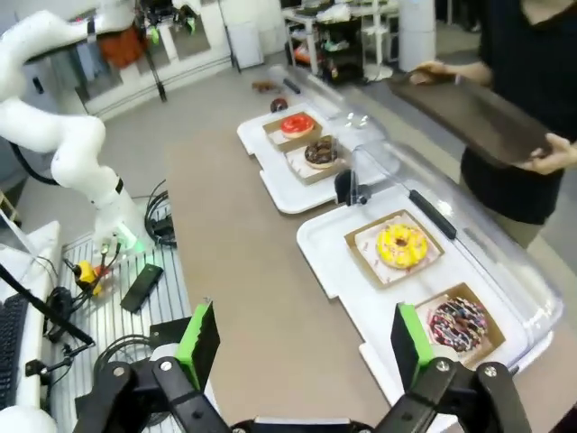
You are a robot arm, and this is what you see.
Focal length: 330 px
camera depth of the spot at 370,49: 3047 mm.
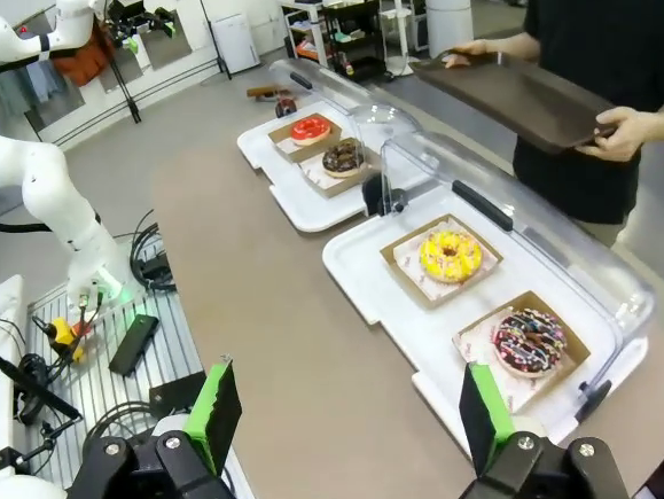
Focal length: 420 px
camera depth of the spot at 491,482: 76 mm.
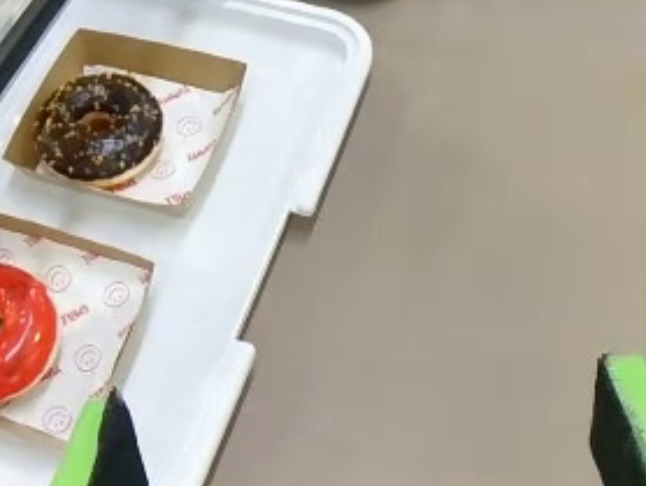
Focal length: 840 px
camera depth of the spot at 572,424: 515 mm.
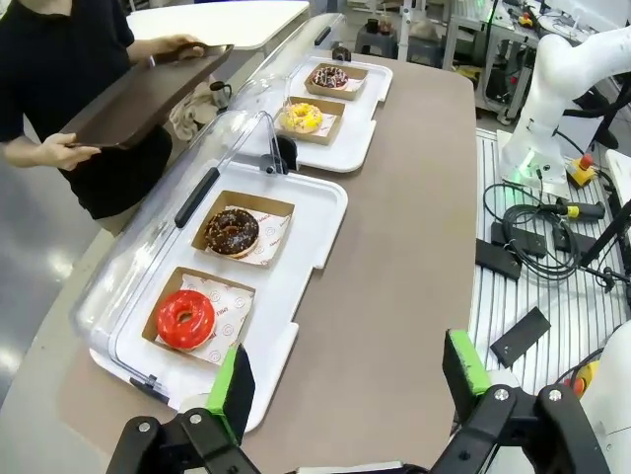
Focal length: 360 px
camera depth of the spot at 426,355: 494 mm.
